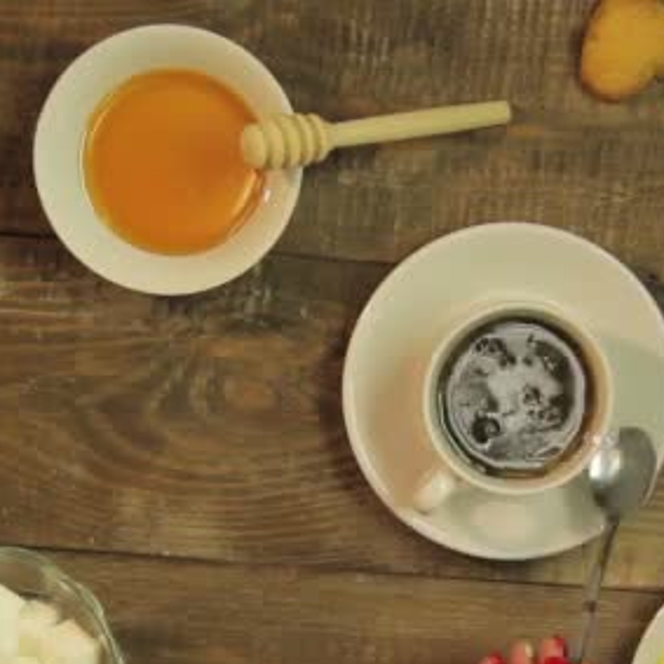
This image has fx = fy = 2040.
(1) The white saucer near (439, 310) is how far from the wooden honey dipper near (357, 132)? A rough figure will do. Use a full sentence.
Solution: A straight line from the wooden honey dipper near (357, 132) to the white saucer near (439, 310) would be 0.08 m long.
(2) Camera distance of the white bowl of honey near (163, 160)? A rough figure will do. Use a full sentence.
Solution: The camera sees the white bowl of honey near (163, 160) at a depth of 0.85 m.
(3) Next, the distance between the metal spoon near (615, 503) and the spot at pixel (214, 153). A rough figure will do. Use a full sentence.
Solution: The estimated distance from the spot at pixel (214, 153) to the metal spoon near (615, 503) is 0.22 m.
(4) Work out how far the spot at pixel (606, 113) is from the camera's viewpoint. A rough figure will do. Use a full sentence.
Solution: Along the camera's viewing axis, the spot at pixel (606, 113) is 0.88 m out.
(5) Calculate the distance from the white bowl of honey near (163, 160) to the spot at pixel (529, 144). A rough figure will do. Use a full sentence.
Solution: The vector from the white bowl of honey near (163, 160) to the spot at pixel (529, 144) has a length of 0.16 m.
